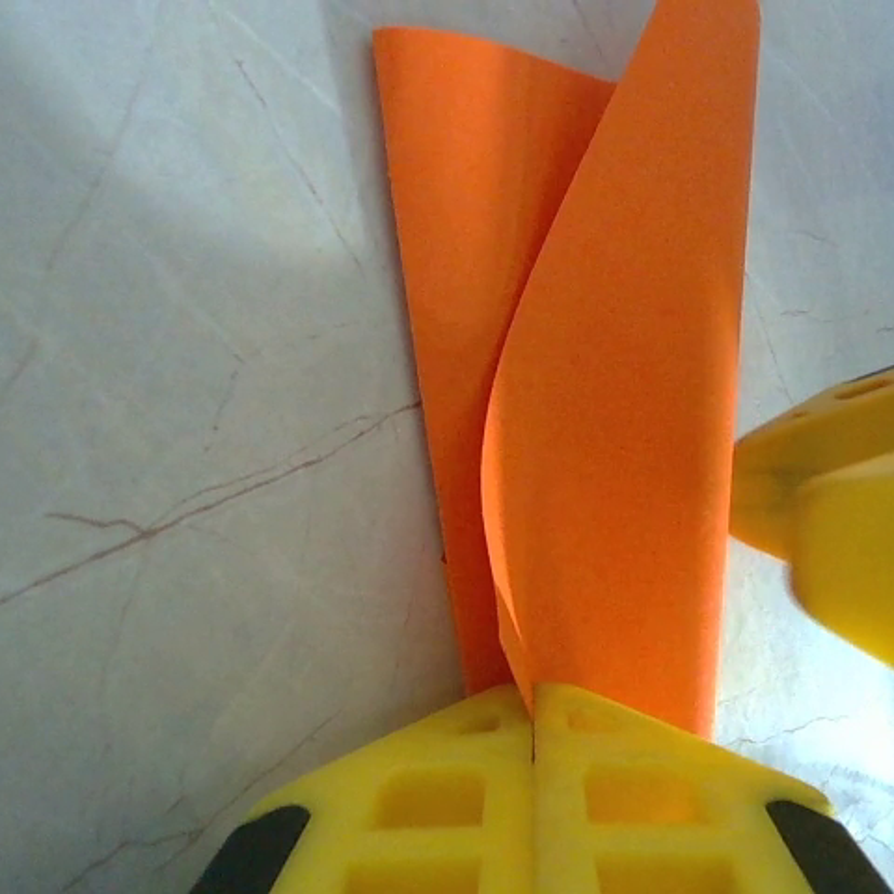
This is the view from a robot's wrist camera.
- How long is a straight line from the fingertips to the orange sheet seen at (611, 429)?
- About 4 cm.
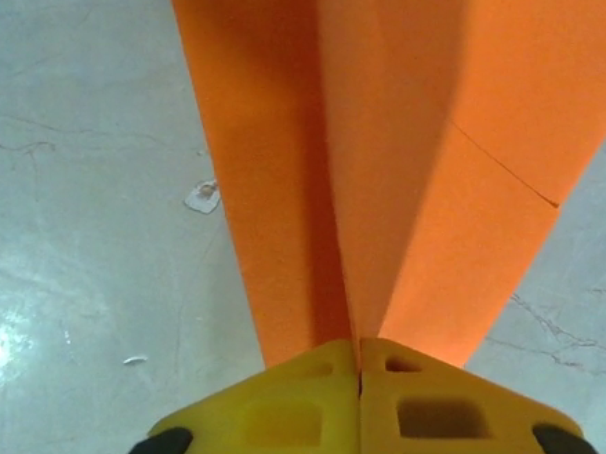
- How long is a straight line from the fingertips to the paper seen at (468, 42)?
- About 7 cm.
